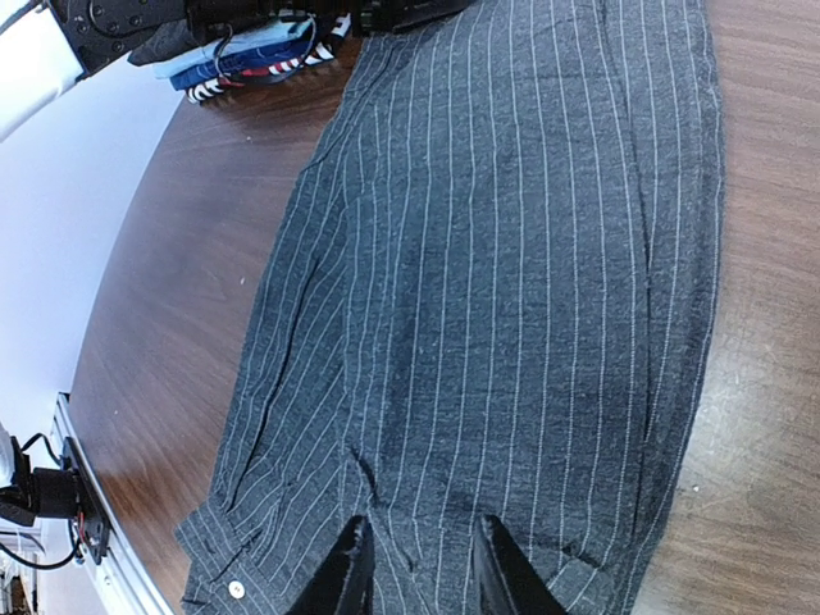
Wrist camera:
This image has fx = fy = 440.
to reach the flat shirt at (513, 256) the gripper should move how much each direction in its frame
right 40 mm, then up 32 mm, then forward 115 mm
